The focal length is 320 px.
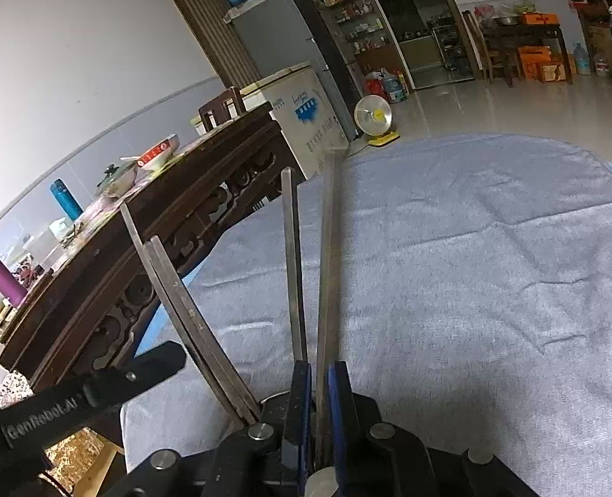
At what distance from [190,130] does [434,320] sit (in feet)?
6.96

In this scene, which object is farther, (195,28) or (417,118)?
(417,118)

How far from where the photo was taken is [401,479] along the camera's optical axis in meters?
0.05

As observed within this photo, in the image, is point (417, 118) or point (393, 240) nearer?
point (393, 240)

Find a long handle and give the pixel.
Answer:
(329, 259)

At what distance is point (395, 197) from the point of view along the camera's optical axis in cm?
51.3

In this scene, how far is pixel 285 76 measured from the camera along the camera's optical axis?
1.92 m

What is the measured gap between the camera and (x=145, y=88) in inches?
65.92

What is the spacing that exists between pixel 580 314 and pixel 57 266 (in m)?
0.77

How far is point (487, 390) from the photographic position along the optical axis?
0.20 meters

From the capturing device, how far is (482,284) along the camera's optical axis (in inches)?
11.50

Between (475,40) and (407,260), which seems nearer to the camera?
(407,260)

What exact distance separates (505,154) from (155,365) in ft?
1.96

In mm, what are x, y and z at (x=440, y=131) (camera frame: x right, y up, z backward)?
(1109, 1013, -2368)

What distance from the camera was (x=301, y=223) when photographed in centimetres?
57.8

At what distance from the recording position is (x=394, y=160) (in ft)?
2.10

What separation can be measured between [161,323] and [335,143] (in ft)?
7.46

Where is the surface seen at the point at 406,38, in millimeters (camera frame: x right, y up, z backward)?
(1462, 3236, -3850)
